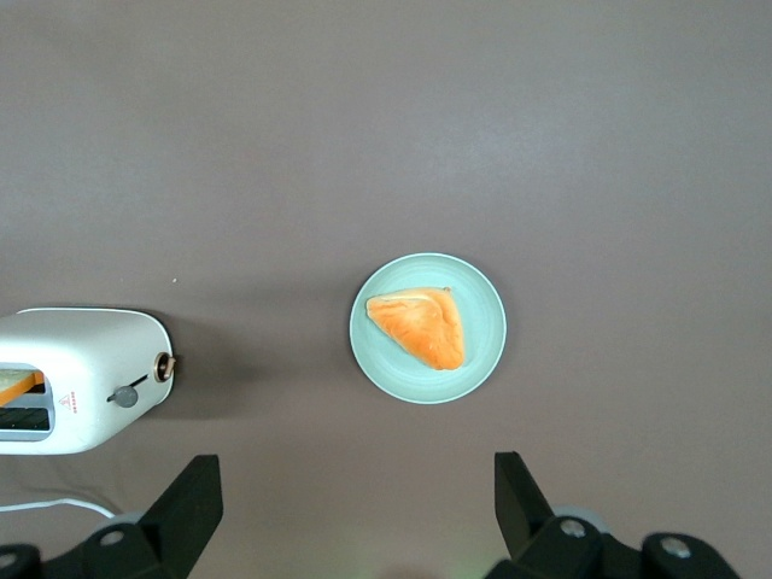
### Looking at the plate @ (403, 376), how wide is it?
20.2 centimeters

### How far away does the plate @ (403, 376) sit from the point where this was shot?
62.0 centimeters

